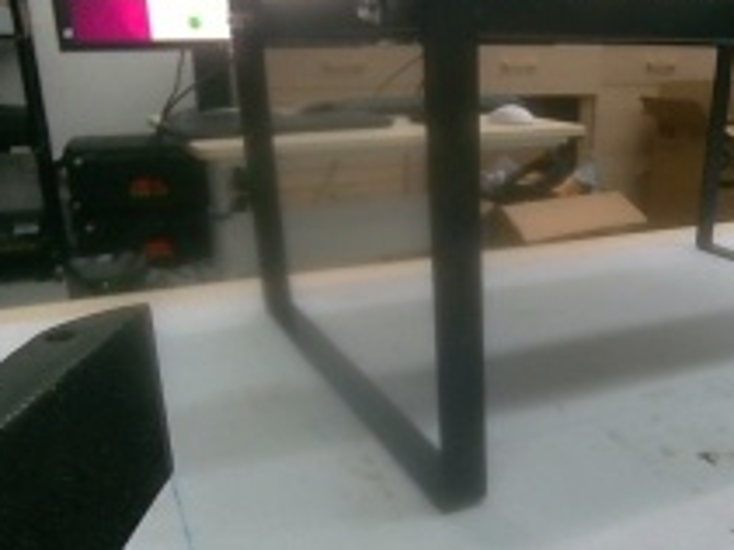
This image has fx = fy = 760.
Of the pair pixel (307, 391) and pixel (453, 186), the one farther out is pixel (307, 391).
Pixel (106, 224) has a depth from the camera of 7.0ft.
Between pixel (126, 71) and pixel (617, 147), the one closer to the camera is pixel (617, 147).
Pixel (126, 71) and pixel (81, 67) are 0.5ft apart.
